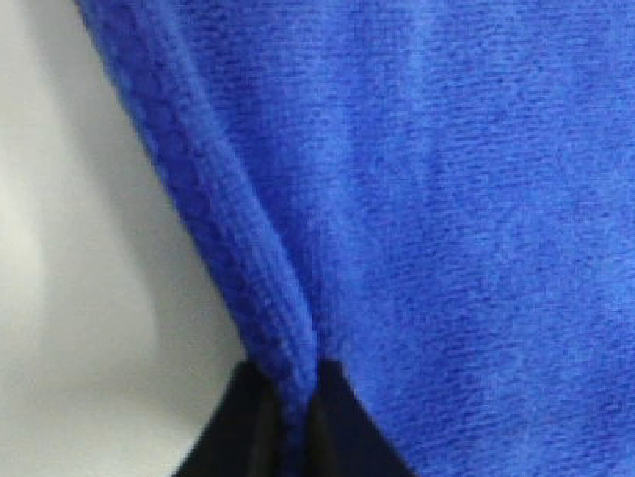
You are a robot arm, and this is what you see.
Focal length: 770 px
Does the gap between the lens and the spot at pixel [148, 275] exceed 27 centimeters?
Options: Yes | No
No

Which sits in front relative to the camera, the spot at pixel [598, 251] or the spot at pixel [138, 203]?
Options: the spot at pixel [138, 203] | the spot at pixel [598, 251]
the spot at pixel [138, 203]

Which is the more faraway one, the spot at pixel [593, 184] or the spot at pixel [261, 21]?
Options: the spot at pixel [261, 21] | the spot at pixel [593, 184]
the spot at pixel [593, 184]

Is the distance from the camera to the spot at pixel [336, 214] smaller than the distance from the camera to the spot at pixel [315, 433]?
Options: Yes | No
No

